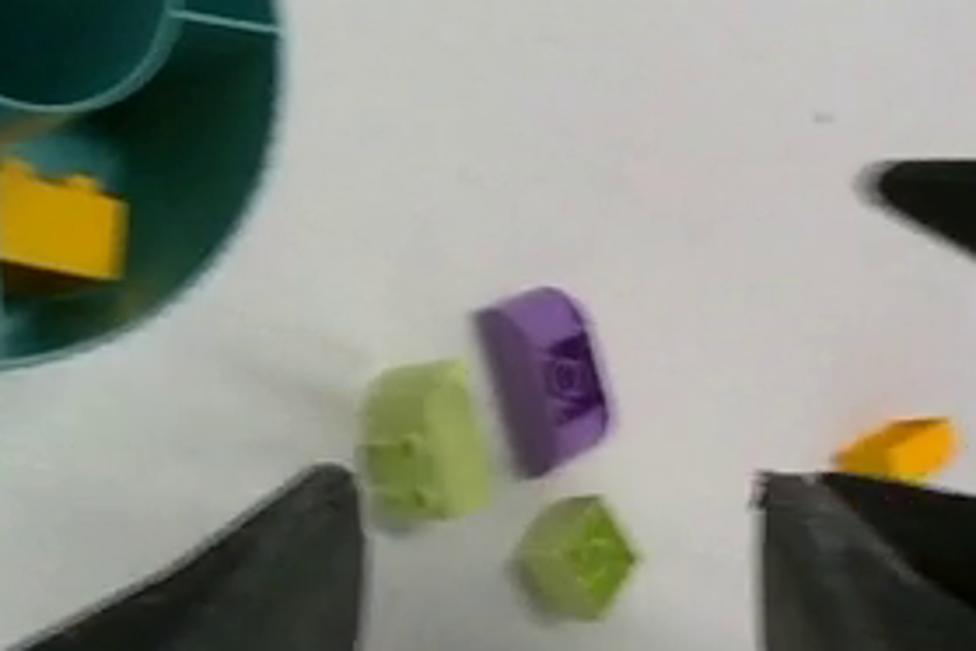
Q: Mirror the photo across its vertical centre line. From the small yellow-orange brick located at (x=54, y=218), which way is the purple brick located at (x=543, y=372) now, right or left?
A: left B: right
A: A
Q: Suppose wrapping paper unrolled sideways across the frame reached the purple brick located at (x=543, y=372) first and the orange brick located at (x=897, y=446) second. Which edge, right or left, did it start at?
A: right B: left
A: B
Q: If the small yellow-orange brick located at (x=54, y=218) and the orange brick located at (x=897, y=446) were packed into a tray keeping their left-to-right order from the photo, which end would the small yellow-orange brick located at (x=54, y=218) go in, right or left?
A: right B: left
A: B
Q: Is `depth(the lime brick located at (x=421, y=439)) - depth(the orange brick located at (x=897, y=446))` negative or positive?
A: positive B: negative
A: B
